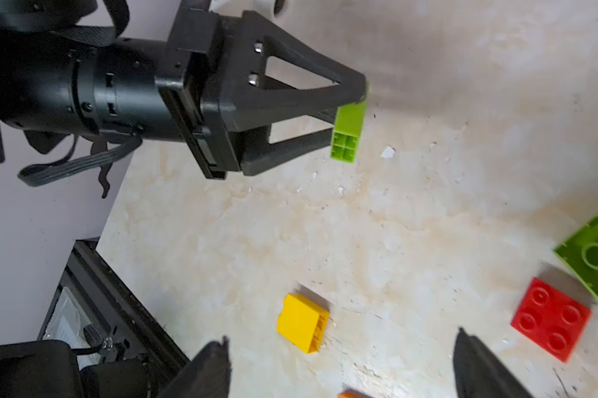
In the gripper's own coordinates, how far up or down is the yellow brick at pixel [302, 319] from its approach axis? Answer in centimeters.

15.9 centimeters down.

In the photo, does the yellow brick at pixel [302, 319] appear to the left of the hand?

Yes.

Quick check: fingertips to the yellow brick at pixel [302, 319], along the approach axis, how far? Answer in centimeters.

14.7 centimeters.

